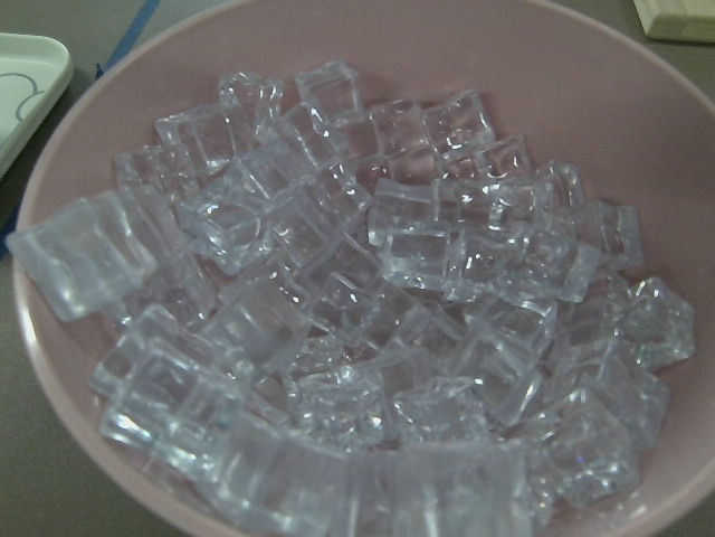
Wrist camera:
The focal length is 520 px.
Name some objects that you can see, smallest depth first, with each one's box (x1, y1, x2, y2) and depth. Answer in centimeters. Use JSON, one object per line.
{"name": "clear plastic ice cube", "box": [391, 442, 533, 537], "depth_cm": 11.7}
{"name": "clear plastic ice cube", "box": [198, 413, 347, 537], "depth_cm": 11.7}
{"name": "clear plastic ice cube", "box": [7, 186, 187, 321], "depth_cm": 13.9}
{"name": "clear plastic ice cube", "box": [618, 277, 696, 370], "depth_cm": 16.7}
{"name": "clear plastic ice cube", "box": [113, 145, 207, 201], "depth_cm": 18.5}
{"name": "pink bowl", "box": [15, 0, 715, 537], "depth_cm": 19.1}
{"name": "clear plastic ice cube", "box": [559, 200, 644, 270], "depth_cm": 19.2}
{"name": "clear plastic ice cube", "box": [154, 103, 257, 175], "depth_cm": 19.2}
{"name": "clear plastic ice cube", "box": [378, 224, 451, 291], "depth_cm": 20.0}
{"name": "clear plastic ice cube", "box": [219, 72, 284, 133], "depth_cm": 20.3}
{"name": "clear plastic ice cube", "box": [368, 179, 433, 246], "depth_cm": 21.0}
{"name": "clear plastic ice cube", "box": [295, 59, 364, 125], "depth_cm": 21.0}
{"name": "clear plastic ice cube", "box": [475, 134, 533, 180], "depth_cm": 21.7}
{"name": "clear plastic ice cube", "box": [423, 91, 495, 158], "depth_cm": 22.0}
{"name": "clear plastic ice cube", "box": [370, 100, 430, 158], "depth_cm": 22.1}
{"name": "white tray", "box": [0, 32, 73, 179], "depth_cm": 32.0}

